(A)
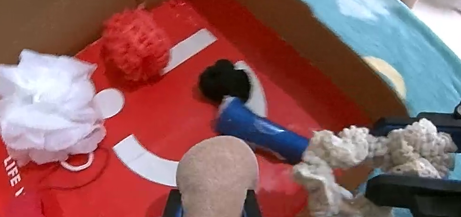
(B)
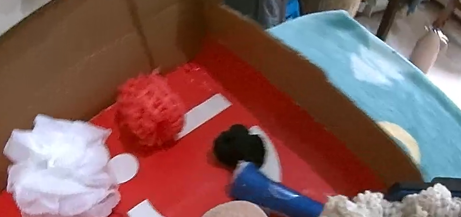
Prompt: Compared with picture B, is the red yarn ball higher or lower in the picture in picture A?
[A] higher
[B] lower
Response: [A]

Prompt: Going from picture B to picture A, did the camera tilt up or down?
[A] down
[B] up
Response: [A]

